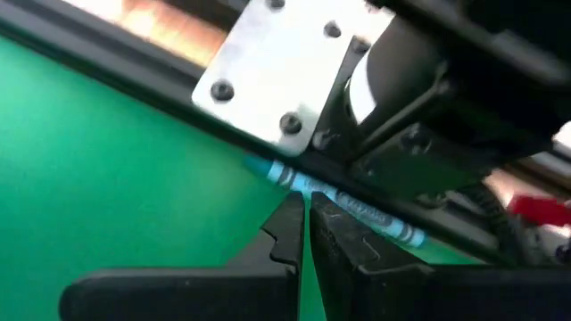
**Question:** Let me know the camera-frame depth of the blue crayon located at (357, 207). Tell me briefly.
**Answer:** Maybe 121 millimetres.

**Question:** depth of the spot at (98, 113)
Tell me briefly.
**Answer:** 118 millimetres.

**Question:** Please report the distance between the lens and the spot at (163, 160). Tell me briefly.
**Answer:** Depth: 119 millimetres.

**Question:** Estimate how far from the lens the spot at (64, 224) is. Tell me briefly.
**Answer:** Depth: 107 millimetres.

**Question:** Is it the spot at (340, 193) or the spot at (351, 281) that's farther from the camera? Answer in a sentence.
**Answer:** The spot at (340, 193) is deeper.

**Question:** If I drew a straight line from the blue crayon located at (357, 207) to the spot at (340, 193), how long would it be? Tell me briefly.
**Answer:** ~9 millimetres

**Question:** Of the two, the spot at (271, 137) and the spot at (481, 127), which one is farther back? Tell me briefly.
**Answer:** the spot at (271, 137)

